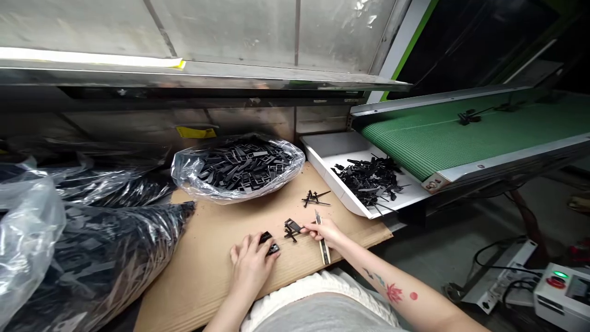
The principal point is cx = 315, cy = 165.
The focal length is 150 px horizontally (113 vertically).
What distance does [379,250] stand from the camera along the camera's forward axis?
106.4 centimetres

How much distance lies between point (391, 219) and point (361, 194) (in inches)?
6.54

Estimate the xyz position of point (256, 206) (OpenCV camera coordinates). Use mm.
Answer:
(-180, 165, 447)

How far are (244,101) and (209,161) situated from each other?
0.807 ft

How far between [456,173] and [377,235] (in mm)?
287

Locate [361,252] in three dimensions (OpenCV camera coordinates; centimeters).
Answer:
(9.2, 22.8, 28.9)

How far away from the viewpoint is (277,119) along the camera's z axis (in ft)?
1.683

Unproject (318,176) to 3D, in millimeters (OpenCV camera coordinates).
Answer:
(13, 56, 570)

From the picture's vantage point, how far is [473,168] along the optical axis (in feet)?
1.145

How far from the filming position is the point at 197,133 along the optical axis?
439mm

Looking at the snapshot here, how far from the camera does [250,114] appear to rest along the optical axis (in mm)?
465

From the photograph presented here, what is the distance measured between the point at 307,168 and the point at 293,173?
18.6 centimetres

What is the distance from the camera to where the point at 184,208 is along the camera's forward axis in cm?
39.4

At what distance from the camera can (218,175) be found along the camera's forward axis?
355 mm

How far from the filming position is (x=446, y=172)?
1.128ft

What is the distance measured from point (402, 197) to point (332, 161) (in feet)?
1.046

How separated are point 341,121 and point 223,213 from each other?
0.617m

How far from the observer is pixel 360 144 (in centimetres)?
76.6
